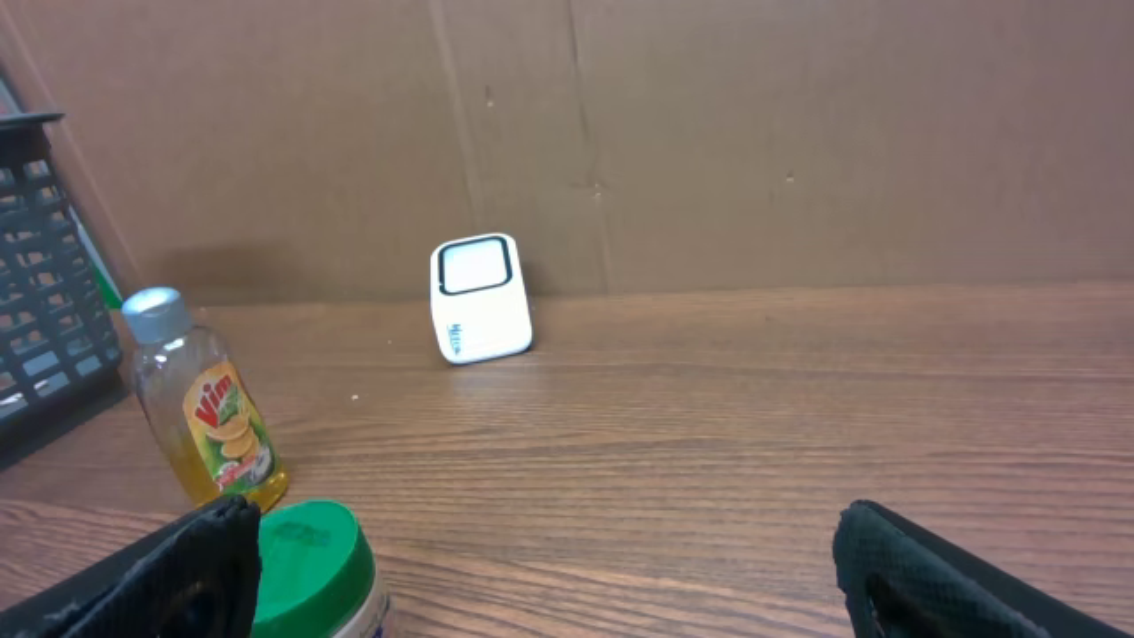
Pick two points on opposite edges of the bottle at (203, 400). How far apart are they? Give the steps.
True size: about 6.2 cm
Endpoints: (152, 426), (242, 381)
Size in the image = sqrt((242 - 152)^2 + (426 - 381)^2) = 101 px
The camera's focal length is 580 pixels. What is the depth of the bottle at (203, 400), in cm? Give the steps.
Depth = focal length * true size / size in the image = 580 * 6.2 / 101 = 35.6 cm
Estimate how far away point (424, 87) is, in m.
0.617
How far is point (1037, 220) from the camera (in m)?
0.499
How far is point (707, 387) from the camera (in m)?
0.455
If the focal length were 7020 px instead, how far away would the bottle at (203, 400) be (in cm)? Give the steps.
Depth = focal length * true size / size in the image = 7020 * 6.2 / 101 = 430.9 cm
